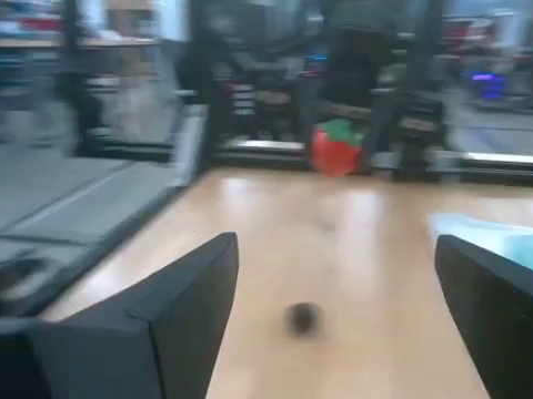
**Checking: how far is the small dark lumpy ball at (303, 311) from my camera right now? (Unit: meters) Answer in a sentence.**
From the lens, the small dark lumpy ball at (303, 311) is about 0.275 m away.

**The gripper should point straight at the small dark lumpy ball at (303, 311). How far must it move in each in-plane direction? (Unit: meters) Answer in a sentence.**
The in-plane displacement between the gripper axis and the small dark lumpy ball at (303, 311) amounts to 0.007 m to the left and 0.125 m down.

